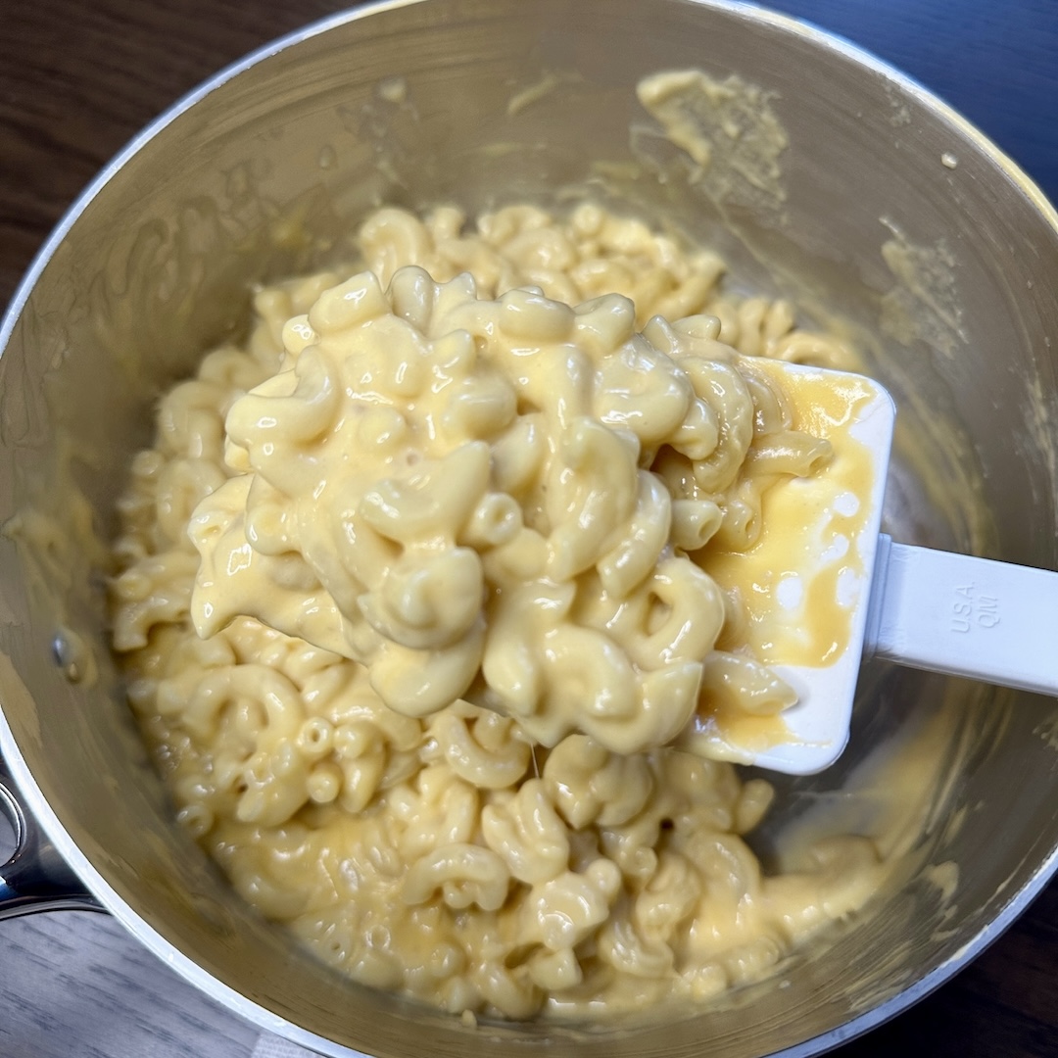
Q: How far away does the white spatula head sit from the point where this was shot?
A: about 0.220 meters
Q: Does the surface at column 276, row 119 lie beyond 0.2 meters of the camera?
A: yes
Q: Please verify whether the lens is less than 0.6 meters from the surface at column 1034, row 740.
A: yes
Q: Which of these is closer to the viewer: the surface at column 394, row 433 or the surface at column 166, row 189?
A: the surface at column 394, row 433
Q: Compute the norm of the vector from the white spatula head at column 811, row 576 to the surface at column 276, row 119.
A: about 0.129 meters
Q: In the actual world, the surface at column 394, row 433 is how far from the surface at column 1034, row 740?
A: about 0.117 meters
